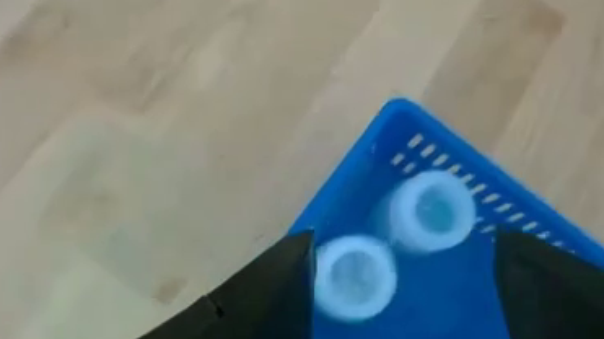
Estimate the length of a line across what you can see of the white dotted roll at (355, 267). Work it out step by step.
Real size ≈ 3.1 cm
Edge pixels: (355, 235), (355, 320)
Apparent size = 320 - 235 = 85 px
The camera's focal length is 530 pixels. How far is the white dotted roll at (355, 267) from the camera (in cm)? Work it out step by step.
Depth = focal length * real size / apparent size = 530 * 3.1 / 85 = 19.3 cm
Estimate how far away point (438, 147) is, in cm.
22.6
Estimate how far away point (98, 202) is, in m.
0.24
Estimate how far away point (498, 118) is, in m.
0.29
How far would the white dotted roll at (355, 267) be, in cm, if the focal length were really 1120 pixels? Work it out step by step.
Depth = focal length * real size / apparent size = 1120 * 3.1 / 85 = 40.8 cm
